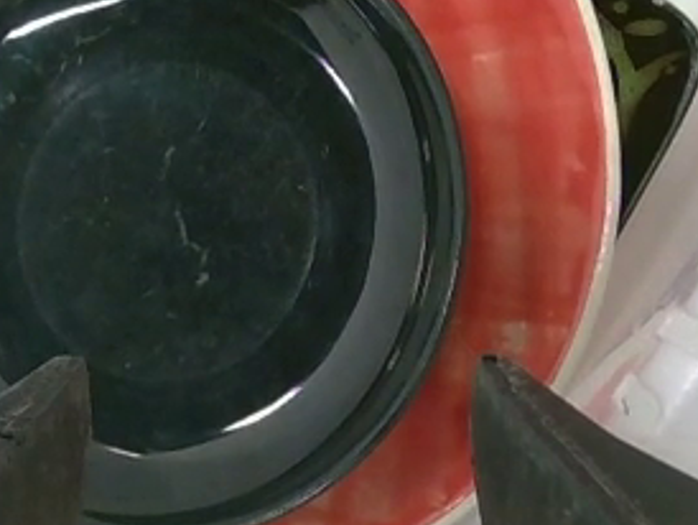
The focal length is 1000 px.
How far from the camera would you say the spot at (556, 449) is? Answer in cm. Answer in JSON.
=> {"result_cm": 10.7}
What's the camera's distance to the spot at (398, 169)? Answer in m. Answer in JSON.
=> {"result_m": 0.218}
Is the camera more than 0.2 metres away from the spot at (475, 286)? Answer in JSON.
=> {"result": true}
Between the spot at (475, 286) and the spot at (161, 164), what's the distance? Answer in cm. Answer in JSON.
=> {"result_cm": 8.0}
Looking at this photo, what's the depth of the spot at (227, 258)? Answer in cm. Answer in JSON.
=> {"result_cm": 23.5}
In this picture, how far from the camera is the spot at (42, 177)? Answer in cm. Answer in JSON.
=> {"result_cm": 24.5}
